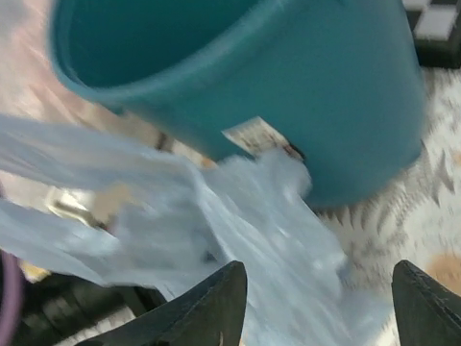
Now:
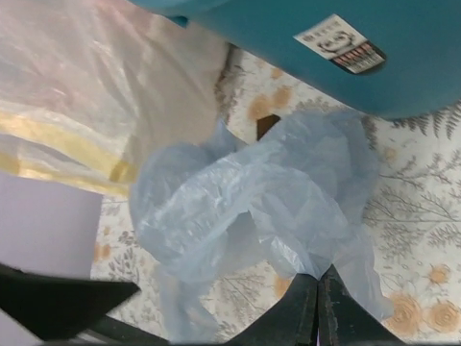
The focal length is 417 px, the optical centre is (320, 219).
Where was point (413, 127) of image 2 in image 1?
[331, 217]
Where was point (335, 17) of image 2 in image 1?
[258, 118]
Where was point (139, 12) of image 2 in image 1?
[74, 96]
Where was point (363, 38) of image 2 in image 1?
[282, 137]
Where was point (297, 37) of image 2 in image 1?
[224, 132]
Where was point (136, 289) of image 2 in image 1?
out of view
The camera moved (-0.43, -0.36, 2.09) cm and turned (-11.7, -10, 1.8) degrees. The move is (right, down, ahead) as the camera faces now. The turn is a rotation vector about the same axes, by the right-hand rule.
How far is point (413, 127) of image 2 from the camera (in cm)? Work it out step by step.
In image 1: (331, 217)
Lens distortion: small
Without the rotation = (331, 217) rotated by (11.7, 10, -1.8) degrees = (405, 128)
Disparity in x = 405 - 413 = -8 px, too small to triangulate
Depth by eye ≈ 42.2 cm
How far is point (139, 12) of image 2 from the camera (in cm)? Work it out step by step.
In image 1: (74, 96)
Lens distortion: small
Without the rotation = (74, 96) rotated by (11.7, 10, -1.8) degrees = (144, 18)
Disparity in y = 18 - 12 = 6 px, too small to triangulate
Depth by eye ≈ 43.9 cm
